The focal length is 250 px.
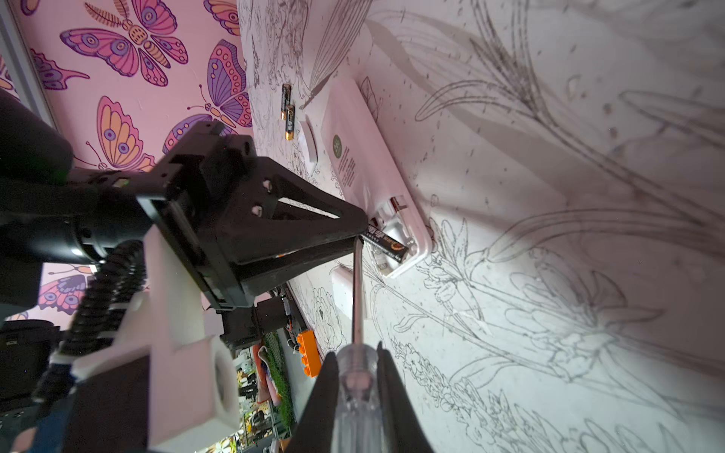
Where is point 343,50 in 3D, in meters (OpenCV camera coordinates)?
(-0.010, -0.121, 0.194)

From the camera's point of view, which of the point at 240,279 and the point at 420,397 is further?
the point at 420,397

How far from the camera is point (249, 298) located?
16.3 centimetres

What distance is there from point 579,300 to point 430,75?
0.107 metres

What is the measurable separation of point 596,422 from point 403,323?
0.107 metres

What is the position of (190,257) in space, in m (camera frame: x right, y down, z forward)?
(-0.088, 0.018, 0.135)

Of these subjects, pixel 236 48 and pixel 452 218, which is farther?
pixel 236 48

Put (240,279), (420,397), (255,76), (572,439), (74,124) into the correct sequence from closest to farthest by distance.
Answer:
(572,439), (240,279), (420,397), (255,76), (74,124)

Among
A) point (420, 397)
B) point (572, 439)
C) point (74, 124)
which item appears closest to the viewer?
point (572, 439)

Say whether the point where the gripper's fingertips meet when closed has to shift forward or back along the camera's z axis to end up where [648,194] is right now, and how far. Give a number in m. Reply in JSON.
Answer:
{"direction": "back", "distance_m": 0.026}

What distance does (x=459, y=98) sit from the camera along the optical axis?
113 mm

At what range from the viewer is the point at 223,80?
2.079 feet

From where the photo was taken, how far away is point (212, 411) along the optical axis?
87 mm

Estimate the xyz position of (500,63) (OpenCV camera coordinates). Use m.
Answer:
(0.054, -0.055, 0.095)

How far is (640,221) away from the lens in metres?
0.070

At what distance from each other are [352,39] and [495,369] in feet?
0.672

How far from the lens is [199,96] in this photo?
620 mm

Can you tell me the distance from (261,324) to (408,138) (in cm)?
48.9

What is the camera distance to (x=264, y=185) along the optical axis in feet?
0.511

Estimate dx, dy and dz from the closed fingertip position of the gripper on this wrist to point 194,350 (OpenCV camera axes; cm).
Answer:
(-6.0, -0.4, 0.3)

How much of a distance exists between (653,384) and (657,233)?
1.64 inches

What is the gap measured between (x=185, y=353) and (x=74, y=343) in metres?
0.048

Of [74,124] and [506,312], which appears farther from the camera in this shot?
[74,124]

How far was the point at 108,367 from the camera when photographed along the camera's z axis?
92 millimetres

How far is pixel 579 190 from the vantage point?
8.1 centimetres

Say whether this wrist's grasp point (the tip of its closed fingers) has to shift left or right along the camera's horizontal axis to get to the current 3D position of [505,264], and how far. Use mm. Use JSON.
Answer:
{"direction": "right", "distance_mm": 63}

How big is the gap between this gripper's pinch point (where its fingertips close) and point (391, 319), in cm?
10.9
